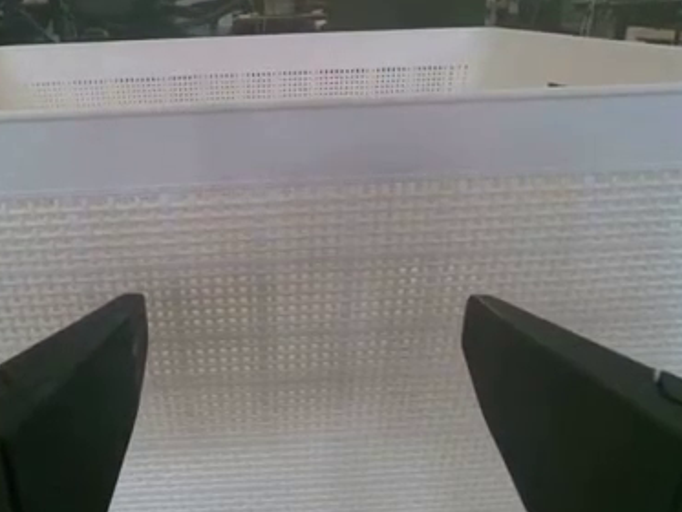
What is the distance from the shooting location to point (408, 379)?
0.166 meters

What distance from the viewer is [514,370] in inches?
3.77

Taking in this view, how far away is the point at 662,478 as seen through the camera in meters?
0.070

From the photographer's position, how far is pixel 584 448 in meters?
0.082

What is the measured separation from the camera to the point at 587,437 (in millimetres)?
81

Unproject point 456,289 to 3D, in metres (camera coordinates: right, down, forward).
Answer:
(0.028, 0.008, 0.155)

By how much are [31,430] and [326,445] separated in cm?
11.9

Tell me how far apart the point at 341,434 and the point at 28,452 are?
119 mm

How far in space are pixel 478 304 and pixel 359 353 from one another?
0.056 metres

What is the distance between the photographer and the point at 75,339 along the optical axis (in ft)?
0.269

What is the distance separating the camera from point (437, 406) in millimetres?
171

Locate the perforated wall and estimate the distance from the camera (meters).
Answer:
[297,441], 0.170 meters

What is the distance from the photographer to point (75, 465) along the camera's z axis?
0.244ft

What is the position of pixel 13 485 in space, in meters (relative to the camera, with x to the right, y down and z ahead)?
(-0.033, 0.024, 0.058)

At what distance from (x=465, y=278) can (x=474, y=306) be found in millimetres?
45
